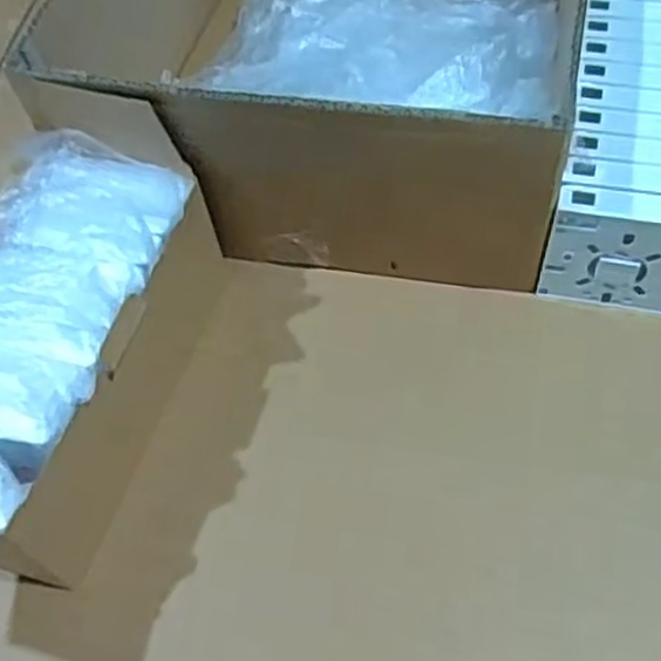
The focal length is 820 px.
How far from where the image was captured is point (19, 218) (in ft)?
1.497

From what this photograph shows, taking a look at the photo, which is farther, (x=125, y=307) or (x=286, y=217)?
(x=286, y=217)

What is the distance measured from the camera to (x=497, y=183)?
448 mm

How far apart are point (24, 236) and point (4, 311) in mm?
48

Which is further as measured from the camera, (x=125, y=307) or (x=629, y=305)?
(x=629, y=305)

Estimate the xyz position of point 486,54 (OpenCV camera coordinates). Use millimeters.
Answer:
(110, -193, 561)

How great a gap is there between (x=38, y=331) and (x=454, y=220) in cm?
24.0

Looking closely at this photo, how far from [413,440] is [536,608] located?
110 mm

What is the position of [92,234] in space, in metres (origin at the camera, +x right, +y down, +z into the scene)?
(-0.128, -0.052, 0.444)

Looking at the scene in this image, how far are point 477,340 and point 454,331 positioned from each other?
1.5cm

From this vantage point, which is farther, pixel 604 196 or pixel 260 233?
pixel 260 233

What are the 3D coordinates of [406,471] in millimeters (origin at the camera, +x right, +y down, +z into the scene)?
(43, 80, 469)

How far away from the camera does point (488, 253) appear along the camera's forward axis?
0.503 m

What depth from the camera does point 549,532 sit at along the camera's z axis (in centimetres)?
44.9

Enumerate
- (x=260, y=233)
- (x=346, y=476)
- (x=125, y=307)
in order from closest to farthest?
1. (x=125, y=307)
2. (x=346, y=476)
3. (x=260, y=233)

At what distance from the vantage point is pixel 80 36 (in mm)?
513

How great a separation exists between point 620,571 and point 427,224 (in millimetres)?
221

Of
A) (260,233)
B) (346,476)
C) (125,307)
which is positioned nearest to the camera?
(125,307)

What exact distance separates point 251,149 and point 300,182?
0.120 feet

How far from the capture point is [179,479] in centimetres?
47.6

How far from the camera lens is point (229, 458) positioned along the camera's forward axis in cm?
48.1

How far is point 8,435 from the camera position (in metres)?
0.395

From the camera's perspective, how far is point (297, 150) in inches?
18.20
